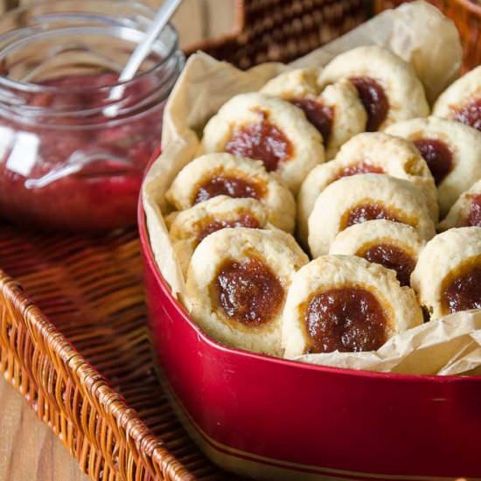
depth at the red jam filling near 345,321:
530 millimeters
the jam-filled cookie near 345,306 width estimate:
49 millimeters
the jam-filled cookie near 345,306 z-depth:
532 millimeters
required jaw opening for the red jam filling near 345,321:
31 millimeters
